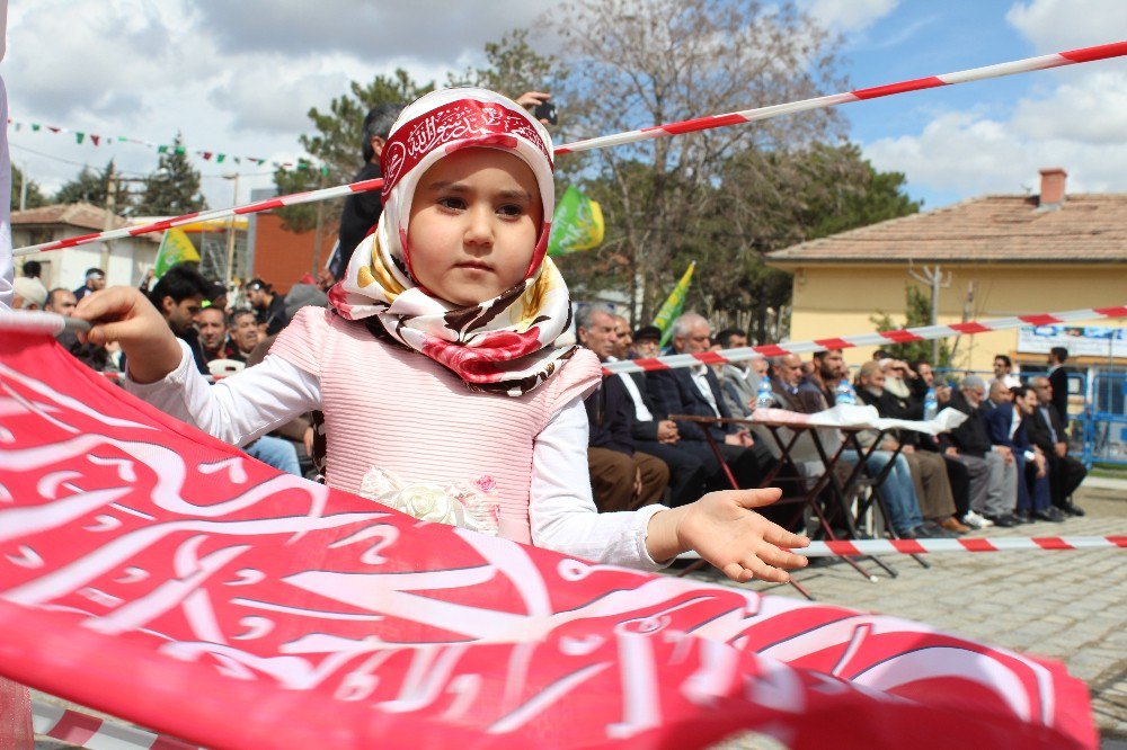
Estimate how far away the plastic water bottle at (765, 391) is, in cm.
844.5
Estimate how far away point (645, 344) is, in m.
8.688
